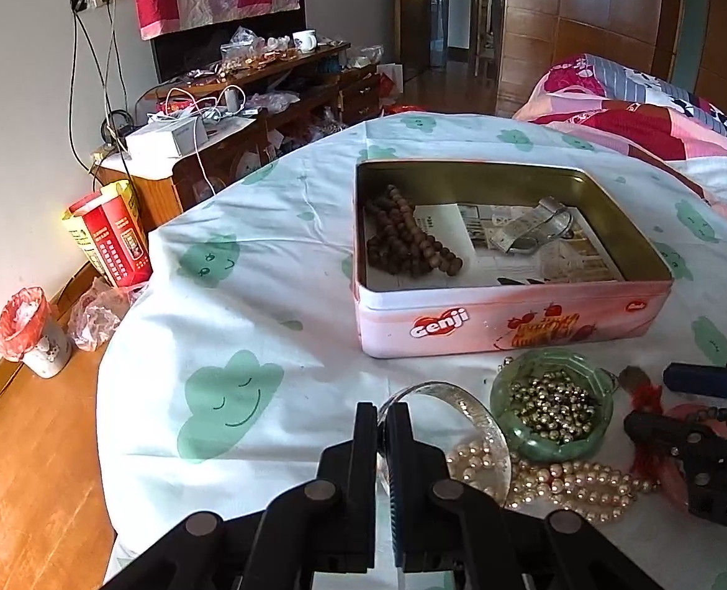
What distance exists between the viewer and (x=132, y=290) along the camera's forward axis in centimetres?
109.2

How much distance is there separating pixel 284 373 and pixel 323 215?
15.8cm

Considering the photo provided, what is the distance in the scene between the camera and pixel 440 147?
0.40 metres

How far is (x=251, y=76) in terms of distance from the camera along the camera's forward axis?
3.598ft

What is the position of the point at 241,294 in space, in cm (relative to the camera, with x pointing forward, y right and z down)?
(23.3, -7.7, -0.1)

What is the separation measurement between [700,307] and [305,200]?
1.139ft

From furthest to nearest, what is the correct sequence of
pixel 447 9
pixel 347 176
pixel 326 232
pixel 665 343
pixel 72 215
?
1. pixel 447 9
2. pixel 72 215
3. pixel 347 176
4. pixel 326 232
5. pixel 665 343

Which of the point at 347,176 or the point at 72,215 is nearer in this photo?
the point at 347,176

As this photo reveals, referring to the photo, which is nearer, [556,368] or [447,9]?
[556,368]

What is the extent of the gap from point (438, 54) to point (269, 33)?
295.2 centimetres

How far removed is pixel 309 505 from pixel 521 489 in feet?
0.38

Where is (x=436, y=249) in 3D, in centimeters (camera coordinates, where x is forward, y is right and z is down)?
(26.1, 5.0, -3.2)

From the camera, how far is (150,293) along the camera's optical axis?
23.8 cm

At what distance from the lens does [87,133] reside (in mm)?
991

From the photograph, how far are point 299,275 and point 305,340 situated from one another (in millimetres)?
59

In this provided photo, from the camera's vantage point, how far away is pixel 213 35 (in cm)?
117.8

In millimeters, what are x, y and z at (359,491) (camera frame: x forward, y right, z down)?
(78, -1, 44)

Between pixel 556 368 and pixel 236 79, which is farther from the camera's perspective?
pixel 236 79

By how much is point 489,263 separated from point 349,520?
22.3 cm

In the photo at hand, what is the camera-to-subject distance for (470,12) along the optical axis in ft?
12.26

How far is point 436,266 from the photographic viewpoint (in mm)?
239

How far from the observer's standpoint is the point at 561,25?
6.730 ft

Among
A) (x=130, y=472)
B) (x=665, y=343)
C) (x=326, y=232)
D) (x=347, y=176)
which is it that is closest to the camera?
(x=130, y=472)
